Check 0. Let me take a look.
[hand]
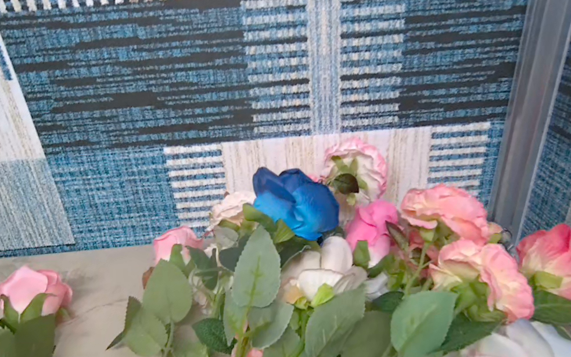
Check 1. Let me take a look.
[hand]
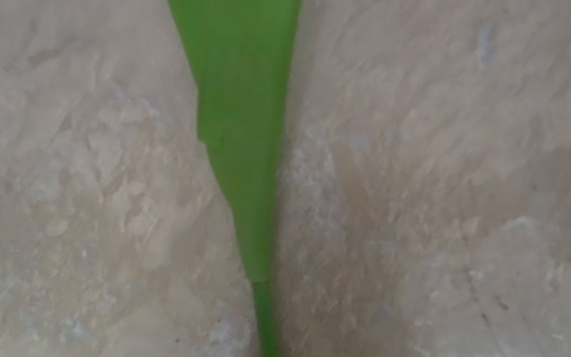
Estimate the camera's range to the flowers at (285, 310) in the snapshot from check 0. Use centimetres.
about 25.8 cm
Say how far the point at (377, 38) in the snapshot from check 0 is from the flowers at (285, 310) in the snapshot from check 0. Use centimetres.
about 31.0 cm
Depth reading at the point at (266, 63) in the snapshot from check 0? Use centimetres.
about 45.3 cm
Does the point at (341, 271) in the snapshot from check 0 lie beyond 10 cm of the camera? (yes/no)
yes
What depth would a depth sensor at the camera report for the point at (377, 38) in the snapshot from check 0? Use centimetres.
about 44.6 cm
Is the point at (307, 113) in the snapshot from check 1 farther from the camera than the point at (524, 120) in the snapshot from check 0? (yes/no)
no
